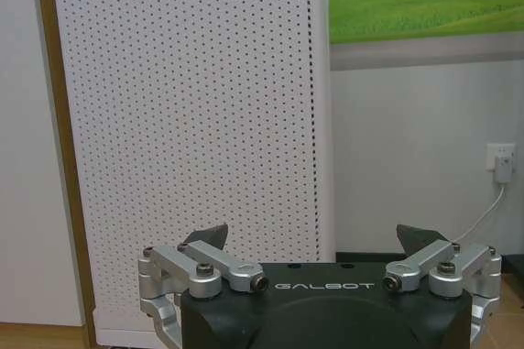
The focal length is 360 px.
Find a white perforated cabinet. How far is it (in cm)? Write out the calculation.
Position in the image: (183, 107)
Opposite edges: (74, 136), (326, 127)
Apparent size = √((326 - 74)² + (136 - 127)²) = 252 px
Real size ≈ 53.1 cm
Depth = focal length · real size / apparent size = 360 · 53.1 / 252 = 75.9 cm
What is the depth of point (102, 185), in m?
0.77
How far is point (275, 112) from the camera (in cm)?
68.9
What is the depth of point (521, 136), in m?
1.11
